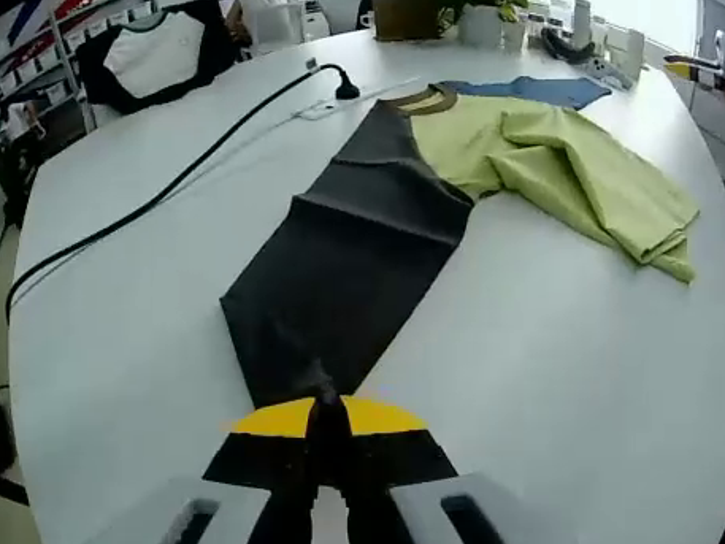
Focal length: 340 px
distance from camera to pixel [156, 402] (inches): 6.2
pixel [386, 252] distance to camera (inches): 8.9
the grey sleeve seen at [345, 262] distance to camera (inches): 8.8
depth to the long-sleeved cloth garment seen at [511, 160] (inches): 10.4
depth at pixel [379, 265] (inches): 8.6
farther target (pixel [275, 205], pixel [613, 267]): pixel [275, 205]
